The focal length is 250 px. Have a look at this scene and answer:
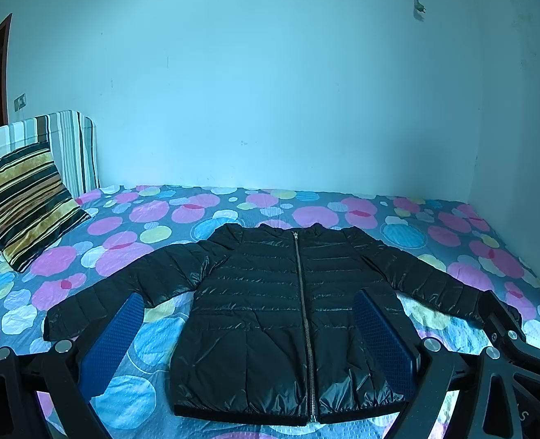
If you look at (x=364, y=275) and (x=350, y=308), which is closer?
(x=350, y=308)

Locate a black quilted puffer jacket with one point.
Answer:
(269,305)

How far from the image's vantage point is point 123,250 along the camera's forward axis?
0.615 metres

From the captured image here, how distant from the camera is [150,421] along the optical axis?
0.745ft

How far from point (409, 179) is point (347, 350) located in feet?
2.938

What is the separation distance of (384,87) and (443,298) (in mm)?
797

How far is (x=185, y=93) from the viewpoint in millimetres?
901

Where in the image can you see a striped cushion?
(23, 202)

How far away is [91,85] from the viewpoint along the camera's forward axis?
2.870ft

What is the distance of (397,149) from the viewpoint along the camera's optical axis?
0.936 metres

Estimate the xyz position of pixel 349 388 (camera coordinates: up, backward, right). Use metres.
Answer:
(-0.222, -0.270, 0.111)

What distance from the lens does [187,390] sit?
264 mm

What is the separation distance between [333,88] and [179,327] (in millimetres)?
926

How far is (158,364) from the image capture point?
0.320m

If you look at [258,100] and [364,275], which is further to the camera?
[258,100]

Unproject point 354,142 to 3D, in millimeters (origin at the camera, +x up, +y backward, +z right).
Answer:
(304, -944, 341)

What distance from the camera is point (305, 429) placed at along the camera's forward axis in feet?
0.777

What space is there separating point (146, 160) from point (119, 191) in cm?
19.4
